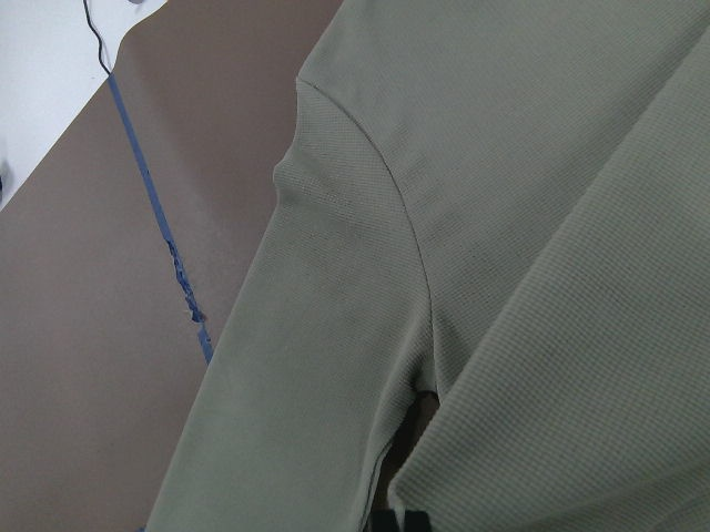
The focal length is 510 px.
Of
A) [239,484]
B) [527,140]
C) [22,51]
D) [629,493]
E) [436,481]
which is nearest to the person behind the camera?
[436,481]

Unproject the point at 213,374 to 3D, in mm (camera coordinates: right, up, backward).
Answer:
(-109, -84, -391)

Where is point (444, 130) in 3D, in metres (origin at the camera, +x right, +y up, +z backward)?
(0.053, 0.081, -0.311)

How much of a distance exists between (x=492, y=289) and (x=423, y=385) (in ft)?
0.228

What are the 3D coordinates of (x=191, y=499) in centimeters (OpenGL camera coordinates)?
(-12.6, -18.0, -39.1)

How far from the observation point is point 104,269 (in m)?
0.482

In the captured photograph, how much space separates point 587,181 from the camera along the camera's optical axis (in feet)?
0.866

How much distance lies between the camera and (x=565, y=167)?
0.888 feet

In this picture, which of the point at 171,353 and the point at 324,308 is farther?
the point at 171,353

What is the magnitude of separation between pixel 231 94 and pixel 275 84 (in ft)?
0.153

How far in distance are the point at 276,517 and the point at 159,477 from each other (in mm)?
124

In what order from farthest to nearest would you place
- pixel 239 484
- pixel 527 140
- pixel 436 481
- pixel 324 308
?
pixel 239 484 > pixel 324 308 > pixel 527 140 > pixel 436 481

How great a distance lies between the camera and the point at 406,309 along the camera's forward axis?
1.028 feet

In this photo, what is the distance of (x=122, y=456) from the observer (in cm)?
44.0

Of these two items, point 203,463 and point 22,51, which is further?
point 22,51

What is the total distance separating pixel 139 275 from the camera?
45.4 cm

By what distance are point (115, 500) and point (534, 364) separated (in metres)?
0.408

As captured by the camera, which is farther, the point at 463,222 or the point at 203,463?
the point at 203,463

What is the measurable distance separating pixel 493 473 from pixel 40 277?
0.532 metres

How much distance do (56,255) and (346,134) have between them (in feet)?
1.183

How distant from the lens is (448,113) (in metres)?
0.310

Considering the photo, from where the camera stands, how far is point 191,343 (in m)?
0.410

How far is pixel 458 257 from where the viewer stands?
0.298 meters
